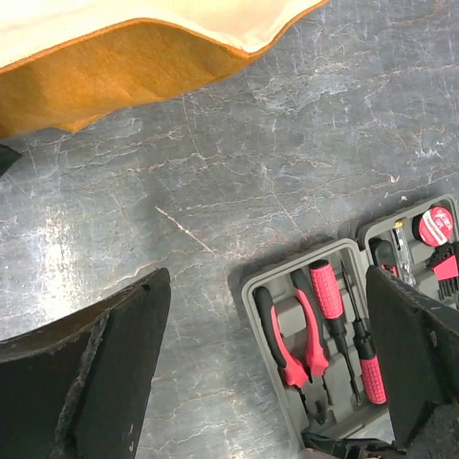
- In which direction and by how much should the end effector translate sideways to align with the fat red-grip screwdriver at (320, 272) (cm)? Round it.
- Right 5cm.
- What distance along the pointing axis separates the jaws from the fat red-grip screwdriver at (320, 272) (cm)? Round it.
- ~12cm.
